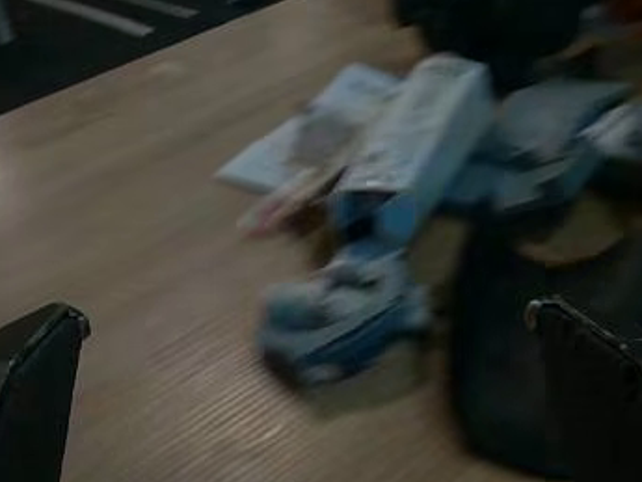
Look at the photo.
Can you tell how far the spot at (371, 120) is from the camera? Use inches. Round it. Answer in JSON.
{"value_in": 15}
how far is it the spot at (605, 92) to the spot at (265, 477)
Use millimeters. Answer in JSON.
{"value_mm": 276}
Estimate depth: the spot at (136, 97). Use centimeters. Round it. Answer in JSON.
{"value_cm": 52}
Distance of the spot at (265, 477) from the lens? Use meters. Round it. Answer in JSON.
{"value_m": 0.24}
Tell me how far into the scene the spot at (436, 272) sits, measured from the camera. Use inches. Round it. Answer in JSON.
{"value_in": 12}
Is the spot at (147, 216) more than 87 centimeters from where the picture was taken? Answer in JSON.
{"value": false}
